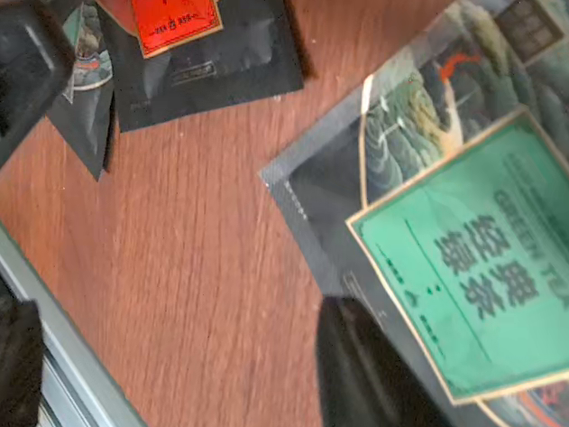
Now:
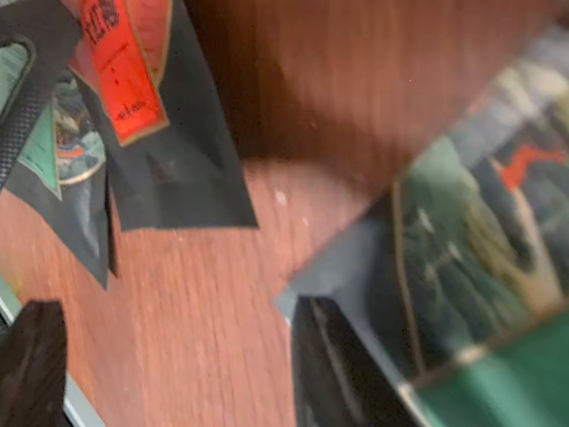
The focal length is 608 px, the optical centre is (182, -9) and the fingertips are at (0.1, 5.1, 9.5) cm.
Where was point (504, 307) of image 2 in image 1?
[427, 154]
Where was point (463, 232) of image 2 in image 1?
[408, 109]
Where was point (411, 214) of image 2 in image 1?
[375, 100]
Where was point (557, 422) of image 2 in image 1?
[448, 221]
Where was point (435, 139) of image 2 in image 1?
[400, 49]
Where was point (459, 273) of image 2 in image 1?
[401, 136]
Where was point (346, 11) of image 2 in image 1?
out of view
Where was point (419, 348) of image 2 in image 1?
[365, 191]
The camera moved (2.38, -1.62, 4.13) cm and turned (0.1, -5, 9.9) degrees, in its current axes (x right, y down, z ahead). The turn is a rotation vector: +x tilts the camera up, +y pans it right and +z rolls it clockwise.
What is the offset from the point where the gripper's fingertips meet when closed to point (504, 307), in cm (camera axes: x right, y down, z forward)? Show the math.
In image 1: (427, 154)
Lens distortion: small
Without the rotation = (427, 154) rotated by (-0.1, 5, -9.9) degrees = (517, 111)
Shift in y = 111 − 307 = -196 px
Pixels from centre = 111 − (-9) = 120 px
Depth = (focal length × move down − pixels from centre × move ahead) / shift = (608 × (-1.62) − 120 × 4.13) / (-196) = (-984.96 − 495.6) / (-196) = -1480.56 / (-196) = 7.6 cm
Right of the camera ≈ 4.0 cm
Down from the camera ≈ 3.7 cm
Offset = (right, down, depth) − fingertips = (4.0, 3.7, 7.6) − (0.1, 5.1, 9.5) = (3.9, -1.4, -1.9) cm
Between the fingers? no
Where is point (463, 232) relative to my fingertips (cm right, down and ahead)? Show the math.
In image 1: (408, 109)
Lens distortion: small
Without the rotation = (408, 109) rotated by (-0.1, 5, -9.9) degrees = (488, 68)
Shift in y = 68 − 232 = -164 px
Pixels from centre = 68 − (-9) = 77 px
Depth = (focal length × move down − pixels from centre × move ahead) / shift = (608 × (-1.62) − 77 × 4.13) / (-164) = (-984.96 − 318.01) / (-164) = -1302.97 / (-164) = 7.9 cm
Right of the camera ≈ 3.7 cm
Down from the camera ≈ 2.9 cm
Offset = (right, down, depth) − fingertips = (3.7, 2.9, 7.9) − (0.1, 5.1, 9.5) = (3.6, -2.2, -1.6) cm
Between the fingers? no
